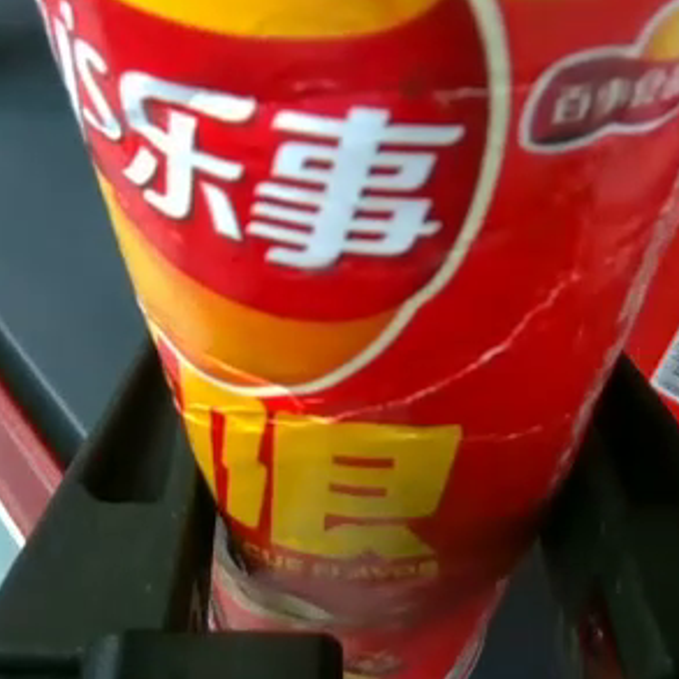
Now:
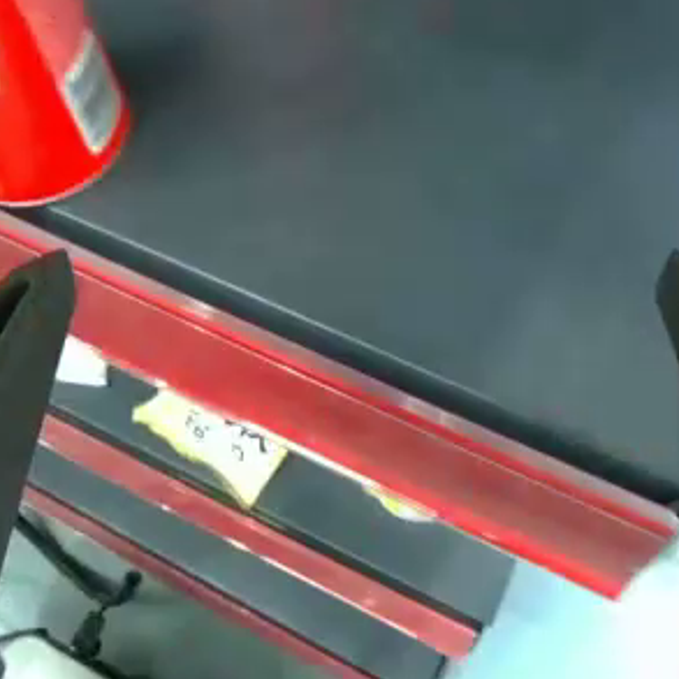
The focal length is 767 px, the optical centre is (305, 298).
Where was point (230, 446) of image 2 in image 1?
out of view
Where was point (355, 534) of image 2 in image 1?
out of view
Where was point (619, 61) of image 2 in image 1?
out of view
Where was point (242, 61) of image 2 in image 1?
hidden
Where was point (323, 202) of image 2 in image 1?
out of view
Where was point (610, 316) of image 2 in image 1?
out of view
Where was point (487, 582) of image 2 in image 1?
out of view
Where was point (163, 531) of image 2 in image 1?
out of view
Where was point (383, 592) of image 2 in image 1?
out of view
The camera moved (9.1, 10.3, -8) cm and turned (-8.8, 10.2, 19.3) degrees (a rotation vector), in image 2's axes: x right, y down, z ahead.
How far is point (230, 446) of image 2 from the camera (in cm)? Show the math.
Same point in image 1: out of view, so can't triangulate
Depth ≈ 61.8 cm
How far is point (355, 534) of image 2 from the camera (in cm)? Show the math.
Same point in image 1: out of view, so can't triangulate
Depth ≈ 59.9 cm
